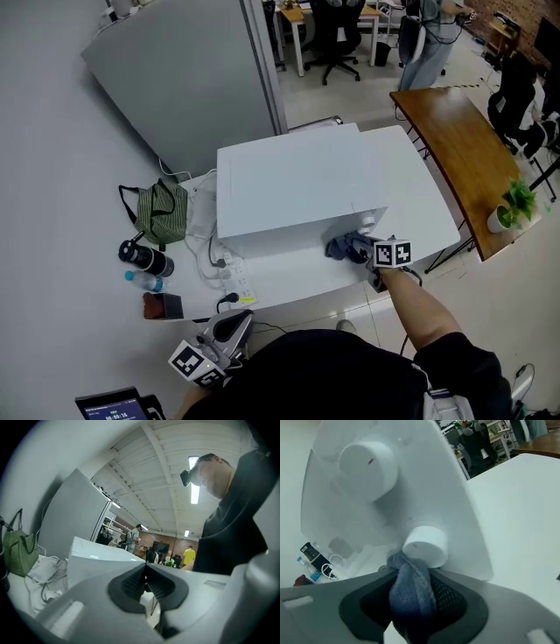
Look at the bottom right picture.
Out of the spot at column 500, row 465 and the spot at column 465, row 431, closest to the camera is the spot at column 500, row 465.
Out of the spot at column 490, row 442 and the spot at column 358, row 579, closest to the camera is the spot at column 358, row 579.
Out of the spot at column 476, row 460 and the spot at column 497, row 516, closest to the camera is the spot at column 497, row 516.
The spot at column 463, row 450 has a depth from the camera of 137.0 centimeters.
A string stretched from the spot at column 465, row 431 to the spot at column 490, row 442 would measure 47.7 centimeters.
